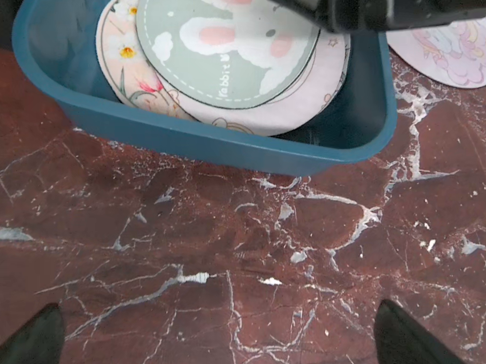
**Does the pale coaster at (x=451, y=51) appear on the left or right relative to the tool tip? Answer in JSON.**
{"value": "right"}

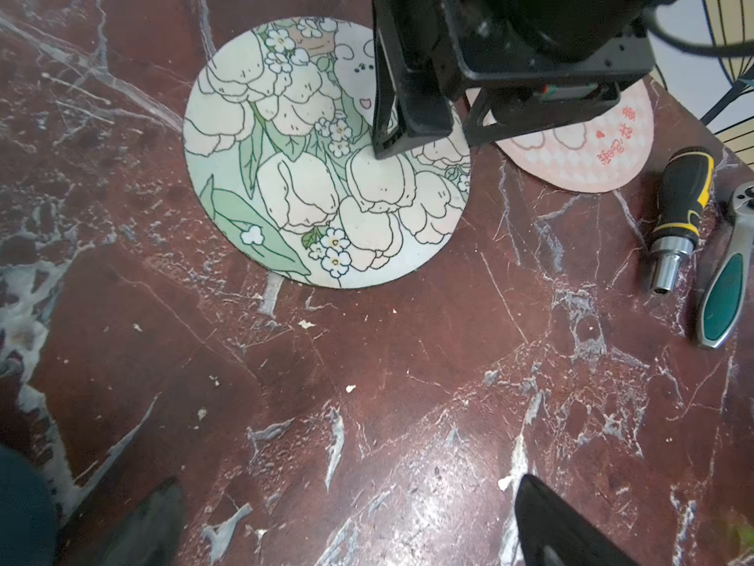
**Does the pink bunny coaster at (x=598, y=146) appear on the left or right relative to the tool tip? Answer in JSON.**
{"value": "right"}

